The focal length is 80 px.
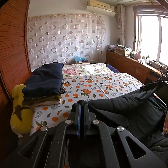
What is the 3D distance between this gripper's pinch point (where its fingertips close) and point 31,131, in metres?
0.19

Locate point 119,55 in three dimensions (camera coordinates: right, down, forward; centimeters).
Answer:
(87.4, -70.9, 178.1)

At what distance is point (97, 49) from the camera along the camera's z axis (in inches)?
82.67

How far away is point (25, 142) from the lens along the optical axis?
0.04 meters

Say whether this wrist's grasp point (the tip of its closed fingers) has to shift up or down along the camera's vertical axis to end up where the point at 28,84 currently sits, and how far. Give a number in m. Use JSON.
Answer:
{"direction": "up", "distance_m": 0.042}

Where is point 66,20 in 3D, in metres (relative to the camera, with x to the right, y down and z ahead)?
(-0.408, -1.580, 1.476)

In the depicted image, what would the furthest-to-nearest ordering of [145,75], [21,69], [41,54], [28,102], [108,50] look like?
[108,50]
[41,54]
[145,75]
[21,69]
[28,102]

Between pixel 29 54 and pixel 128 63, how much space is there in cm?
236.7

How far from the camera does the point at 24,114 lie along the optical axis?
0.962 feet

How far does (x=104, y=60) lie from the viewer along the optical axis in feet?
7.64

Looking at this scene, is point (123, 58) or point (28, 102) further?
point (123, 58)

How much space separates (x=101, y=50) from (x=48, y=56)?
4.795 ft

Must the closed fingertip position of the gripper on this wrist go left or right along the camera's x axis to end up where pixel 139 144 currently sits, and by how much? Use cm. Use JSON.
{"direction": "right", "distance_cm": 4.9}

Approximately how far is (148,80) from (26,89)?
1.74 metres

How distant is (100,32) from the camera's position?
1869 millimetres

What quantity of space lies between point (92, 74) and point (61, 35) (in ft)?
4.37

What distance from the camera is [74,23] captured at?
1.58 m

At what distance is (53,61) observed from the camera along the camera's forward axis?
1908 mm

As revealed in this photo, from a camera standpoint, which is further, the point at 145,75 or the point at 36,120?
the point at 145,75

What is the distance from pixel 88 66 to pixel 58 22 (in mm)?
1377

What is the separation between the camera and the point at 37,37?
4.777ft

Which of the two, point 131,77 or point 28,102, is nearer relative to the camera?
point 28,102

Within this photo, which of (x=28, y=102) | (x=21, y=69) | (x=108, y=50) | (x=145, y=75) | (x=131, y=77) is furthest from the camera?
(x=108, y=50)

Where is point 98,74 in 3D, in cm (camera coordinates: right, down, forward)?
(10.0, -6.1, 53.0)

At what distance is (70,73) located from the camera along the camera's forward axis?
45.23 inches

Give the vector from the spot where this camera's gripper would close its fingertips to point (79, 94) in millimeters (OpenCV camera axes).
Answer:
(-16, 6, 210)

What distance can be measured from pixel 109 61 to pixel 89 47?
68.5cm
